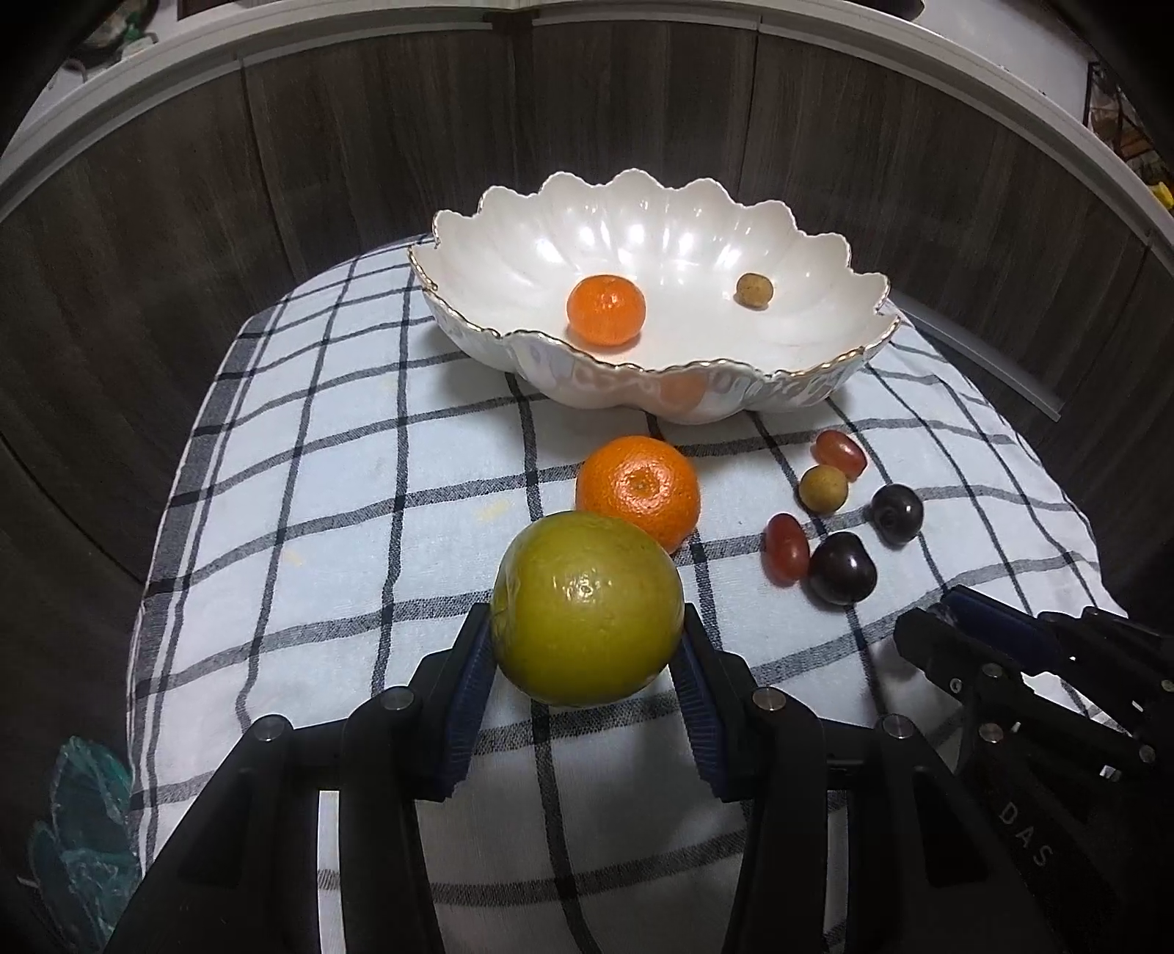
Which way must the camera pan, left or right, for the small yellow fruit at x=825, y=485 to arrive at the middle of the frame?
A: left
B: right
B
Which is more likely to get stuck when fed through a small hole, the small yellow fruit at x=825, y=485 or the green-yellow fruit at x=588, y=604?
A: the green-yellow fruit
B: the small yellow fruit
A
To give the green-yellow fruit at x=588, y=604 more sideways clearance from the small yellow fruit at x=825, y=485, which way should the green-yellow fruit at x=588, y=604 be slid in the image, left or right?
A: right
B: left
B
